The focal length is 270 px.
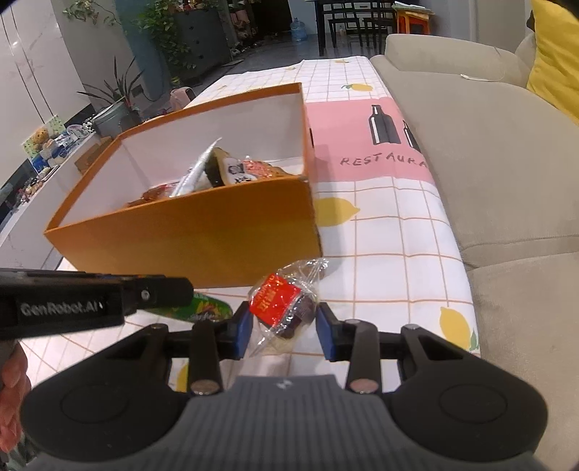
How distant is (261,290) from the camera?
0.451 feet

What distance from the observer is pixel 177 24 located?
202.2 cm

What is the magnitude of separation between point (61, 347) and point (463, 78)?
3.473 ft

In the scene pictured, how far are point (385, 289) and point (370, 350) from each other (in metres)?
0.168

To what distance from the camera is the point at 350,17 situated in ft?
8.857

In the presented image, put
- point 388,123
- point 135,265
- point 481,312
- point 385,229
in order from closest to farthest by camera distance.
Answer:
point 481,312
point 135,265
point 385,229
point 388,123

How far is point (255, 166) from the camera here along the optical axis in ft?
1.015

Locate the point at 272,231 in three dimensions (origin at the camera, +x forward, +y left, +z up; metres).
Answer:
(0.200, 0.009, 0.010)

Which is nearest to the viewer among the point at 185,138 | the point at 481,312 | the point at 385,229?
the point at 481,312

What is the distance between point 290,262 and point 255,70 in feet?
10.232

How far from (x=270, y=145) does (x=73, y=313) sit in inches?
13.57

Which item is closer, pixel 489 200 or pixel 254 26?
pixel 489 200

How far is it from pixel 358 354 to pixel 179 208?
0.521 feet

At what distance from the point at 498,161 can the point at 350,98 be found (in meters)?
0.337

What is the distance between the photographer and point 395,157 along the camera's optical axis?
34.3 centimetres

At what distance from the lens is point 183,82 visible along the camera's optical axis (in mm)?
2627

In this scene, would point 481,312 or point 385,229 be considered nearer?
point 481,312

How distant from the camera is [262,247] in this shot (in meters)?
0.214

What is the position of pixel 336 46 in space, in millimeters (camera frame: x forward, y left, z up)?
(2910, -700, 2662)

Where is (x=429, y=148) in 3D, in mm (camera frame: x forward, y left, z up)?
(370, -230, 154)

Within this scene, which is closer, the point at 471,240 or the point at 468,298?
the point at 468,298

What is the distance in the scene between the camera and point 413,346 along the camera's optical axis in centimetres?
7.3

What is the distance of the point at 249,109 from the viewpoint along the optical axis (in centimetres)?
32.9
